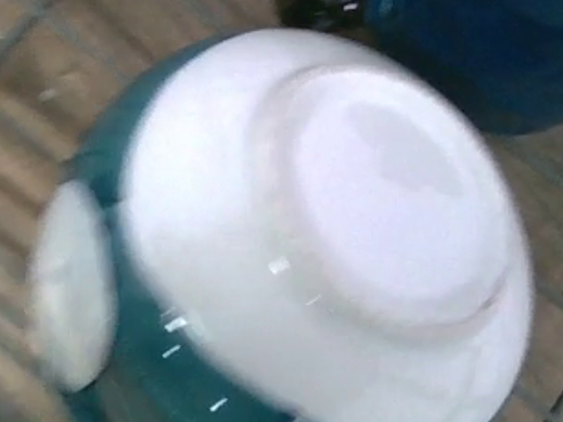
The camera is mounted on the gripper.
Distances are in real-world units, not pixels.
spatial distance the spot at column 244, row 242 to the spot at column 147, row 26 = 12.2 centimeters.
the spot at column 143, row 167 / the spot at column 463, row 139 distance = 6.5 centimeters.
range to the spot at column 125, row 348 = 12.3 centimeters.
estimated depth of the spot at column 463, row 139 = 15.0 centimeters.
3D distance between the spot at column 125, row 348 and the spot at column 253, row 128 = 4.5 centimeters.
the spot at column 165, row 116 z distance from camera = 13.4 centimeters.
